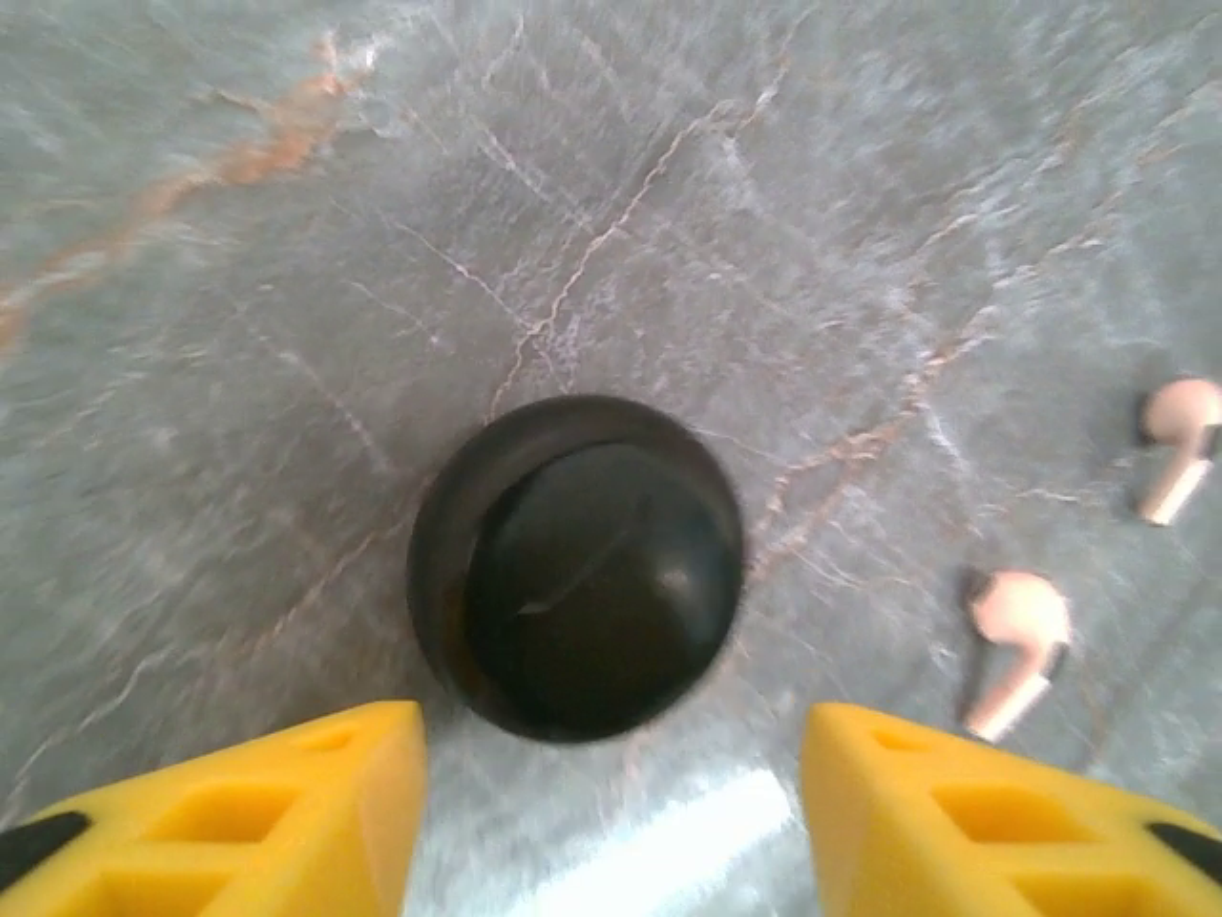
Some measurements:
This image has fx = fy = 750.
open gripper how much for the black round charging case at column 577, row 566 (cm)? Format: JSON
=> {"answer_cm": 4.9}
